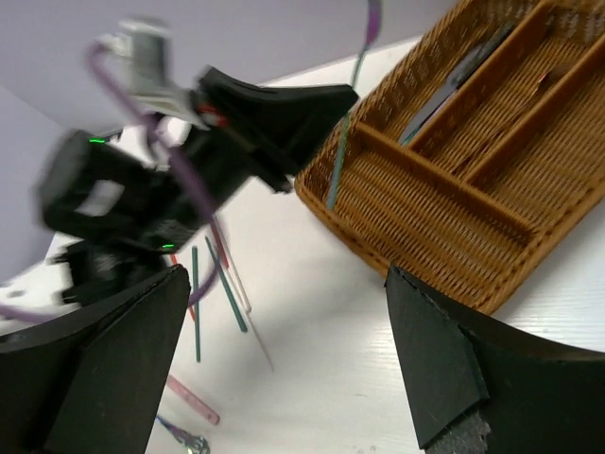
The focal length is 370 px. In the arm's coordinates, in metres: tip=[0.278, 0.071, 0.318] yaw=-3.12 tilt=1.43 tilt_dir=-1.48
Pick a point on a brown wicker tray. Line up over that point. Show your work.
Brown wicker tray: pixel (455, 208)
Spot straight below the gripper: (426, 380)
Offset right in the picture ≈ 0.066 m
Offset up in the picture ≈ 0.189 m
Picture right, in the arm's axes = (cos(yaw), sin(yaw)) = (cos(-3.12), sin(-3.12)) = (-1.000, -0.022)
Picture up, in the arm's axes = (-sin(yaw), cos(yaw)) = (0.022, -1.000)
Move = offset right × picture right + offset up × picture up = 0.066 × (-1.000, -0.022) + 0.189 × (0.022, -1.000) = (-0.062, -0.190) m
New position = tip + move = (0.278, 0.071) + (-0.062, -0.190) = (0.216, -0.119) m
Distance to move = √((-0.062)² + (-0.190)²) = 0.200 m
Already lined up (within 0.02 m)? 0.200 ≥ 0.02, so no
